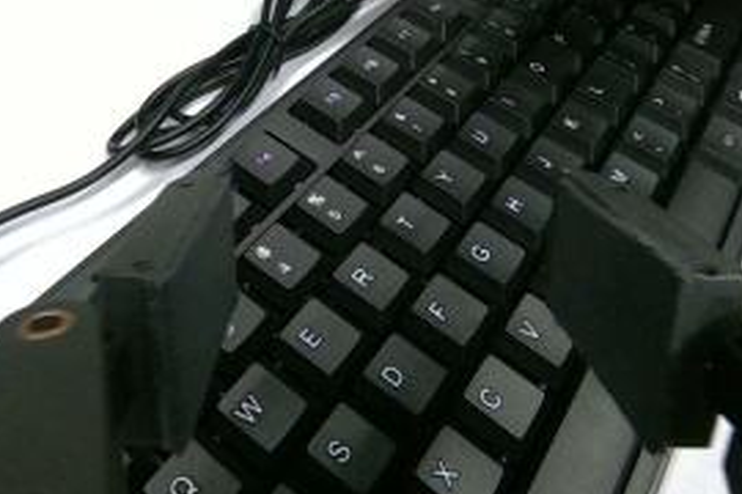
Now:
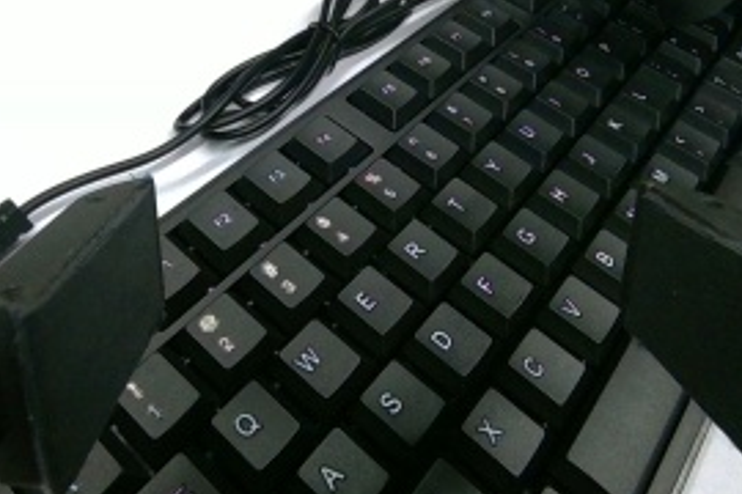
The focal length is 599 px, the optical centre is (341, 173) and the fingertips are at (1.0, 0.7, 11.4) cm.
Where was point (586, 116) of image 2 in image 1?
[541, 116]
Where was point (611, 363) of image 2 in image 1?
[571, 387]
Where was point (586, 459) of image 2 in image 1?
out of view
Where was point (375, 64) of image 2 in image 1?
[318, 70]
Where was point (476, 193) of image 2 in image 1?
[428, 208]
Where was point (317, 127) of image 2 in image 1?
[256, 146]
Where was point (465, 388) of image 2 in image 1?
[419, 427]
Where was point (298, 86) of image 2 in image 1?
[239, 95]
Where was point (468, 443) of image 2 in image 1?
[423, 489]
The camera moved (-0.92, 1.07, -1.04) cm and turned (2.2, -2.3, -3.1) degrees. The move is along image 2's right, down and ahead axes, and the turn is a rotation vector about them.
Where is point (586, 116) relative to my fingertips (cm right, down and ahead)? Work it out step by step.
In image 1: (541, 116)
Lens distortion: small
Without the rotation = (541, 116) rotated by (-2.2, 2.3, 3.1) degrees = (570, 150)
Disparity in y = 150 − 116 = 34 px
Pixels from centre = 150 − 173 = -23 px
Depth = (focal length × move down − pixels from centre × move ahead) ÷ disparity = (599 × 1.07 − (-23) × (-1.04)) ÷ 34 = (640.93 − 23.92) ÷ 34 = 617.01 ÷ 34 = 18.1 cm
Right of the camera = (x − centre x) × depth ÷ focal length = (586 − 341) × 18.1 ÷ 599 = 7.4 cm
Down from the camera = (y − centre y) × depth ÷ focal length = (116 − 173) × 18.1 ÷ 599 = -1.7 cm
From the fingertips = (right, down, depth) − fingertips = (7.4, -1.7, 18.1) − (1.0, 0.7, 11.4) = (6.4, -2.4, 6.7) cm
Between the fingers? no
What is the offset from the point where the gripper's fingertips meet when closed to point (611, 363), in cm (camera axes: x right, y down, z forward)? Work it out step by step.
In image 1: (571, 387)
Lens distortion: small
Without the rotation = (571, 387) rotated by (-2.2, 2.3, 3.1) degrees = (590, 430)
Disparity in y = 430 − 363 = 67 px
Pixels from centre = 430 − 173 = 257 px
Depth = (focal length × move down − pixels from centre × move ahead) ÷ disparity = (599 × 1.07 − 257 × (-1.04)) ÷ 67 = (640.93 − (-267.28)) ÷ 67 = 908.21 ÷ 67 = 13.6 cm
Right of the camera = (x − centre x) × depth ÷ focal length = (611 − 341) × 13.6 ÷ 599 = 6.1 cm
Down from the camera = (y − centre y) × depth ÷ focal length = (363 − 173) × 13.6 ÷ 599 = 4.3 cm
From the fingertips = (right, down, depth) − fingertips = (6.1, 4.3, 13.6) − (1.0, 0.7, 11.4) = (5.1, 3.6, 2.2) cm
Between the fingers? no
